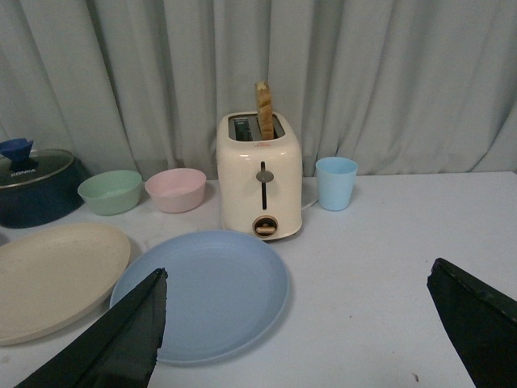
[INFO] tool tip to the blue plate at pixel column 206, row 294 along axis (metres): 0.23
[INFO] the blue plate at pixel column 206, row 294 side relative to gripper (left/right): left
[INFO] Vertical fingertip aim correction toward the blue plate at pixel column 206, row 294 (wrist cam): down
